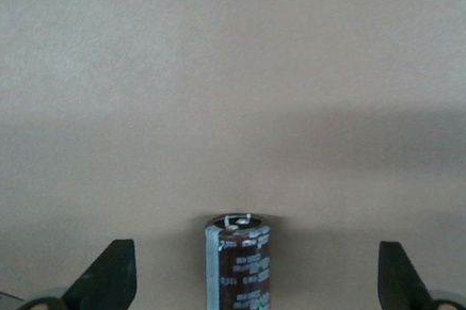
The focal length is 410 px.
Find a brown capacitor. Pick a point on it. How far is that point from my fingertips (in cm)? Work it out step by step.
Where the fingertips would meet: pixel (256, 264), depth ≈ 16.4 cm
Brown capacitor: pixel (237, 274), depth ≈ 17.7 cm
Forward = object depth - fingertip depth = 17.7 - 16.4 = 1.3 cm
Right of the fingertips ≈ -0.9 cm
Down from the fingertips ≈ 1.0 cm
Distance = √(forward² + right² + down²) = √(1.3² + (-0.9)² + 1.0²) = 1.9 cm
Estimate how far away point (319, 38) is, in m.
0.202
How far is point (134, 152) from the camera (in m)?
0.203
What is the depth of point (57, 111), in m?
0.201
